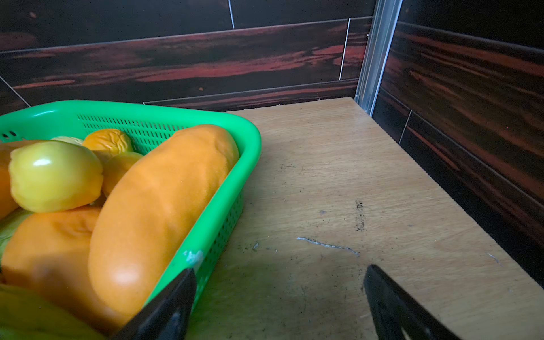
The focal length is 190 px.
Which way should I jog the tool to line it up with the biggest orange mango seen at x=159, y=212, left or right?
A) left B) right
A

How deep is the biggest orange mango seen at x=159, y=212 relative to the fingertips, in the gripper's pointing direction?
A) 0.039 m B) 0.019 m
A

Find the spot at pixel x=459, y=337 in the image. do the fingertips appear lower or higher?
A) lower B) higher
B

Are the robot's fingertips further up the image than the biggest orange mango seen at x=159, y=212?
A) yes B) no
B

